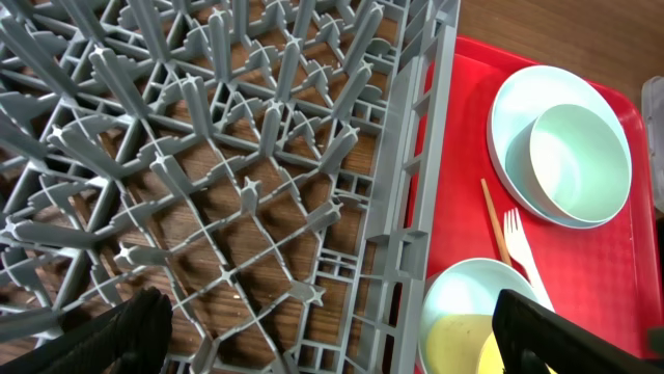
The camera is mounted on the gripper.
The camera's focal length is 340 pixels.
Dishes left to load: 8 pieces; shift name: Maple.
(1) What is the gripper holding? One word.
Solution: Nothing
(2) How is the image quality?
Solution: The photo is evenly lit and mostly clear, with the dark gripper tips a bit blurry.
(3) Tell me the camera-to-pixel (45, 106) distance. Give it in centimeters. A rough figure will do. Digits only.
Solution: 25
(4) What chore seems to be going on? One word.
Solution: Dishwashing
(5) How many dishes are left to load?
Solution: There are 8 pieces left to load.
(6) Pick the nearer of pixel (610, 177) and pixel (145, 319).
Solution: pixel (145, 319)
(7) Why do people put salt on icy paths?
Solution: To melt the ice
